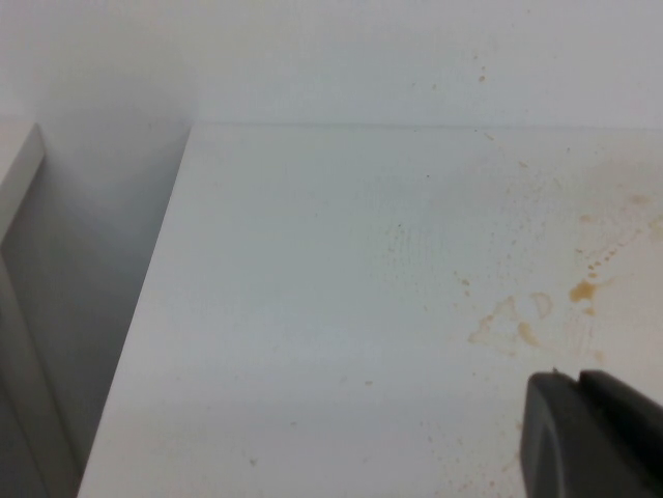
- How do pixel [194, 229] and the grey panel located at [21, 312] compare, which is closer to the camera?
- Pixel [194, 229]
- does pixel [624, 84] sit further than 27 cm away from the lens
(Y/N)
- Y
- Out of pixel [220, 219] and pixel [258, 78], which one is the farther away?
- Pixel [258, 78]
- Does pixel [83, 227] fall at a range of less than 50 cm from the camera? (Y/N)
- N
- What distance separates pixel [124, 292] from the camera?
- 68.0 cm
- From the camera, how far is pixel [588, 269]?
- 41.8 cm
- Next, the distance between pixel [624, 84] and the grey panel located at [21, 312].
- 63.0 cm
- what's the real distance pixel [194, 229] to pixel [124, 292]
- 27.4 cm
